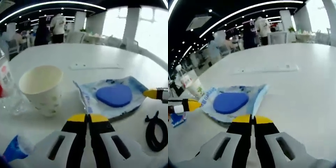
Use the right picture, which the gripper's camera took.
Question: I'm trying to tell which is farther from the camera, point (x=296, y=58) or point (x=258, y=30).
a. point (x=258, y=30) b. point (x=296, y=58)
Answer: a

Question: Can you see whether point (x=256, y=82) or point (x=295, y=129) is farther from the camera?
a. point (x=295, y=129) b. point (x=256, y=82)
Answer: b

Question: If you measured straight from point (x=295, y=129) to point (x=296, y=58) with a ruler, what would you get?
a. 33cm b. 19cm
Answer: a

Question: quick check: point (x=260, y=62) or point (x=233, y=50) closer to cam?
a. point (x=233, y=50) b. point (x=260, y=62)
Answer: b

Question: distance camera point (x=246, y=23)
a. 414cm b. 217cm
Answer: b

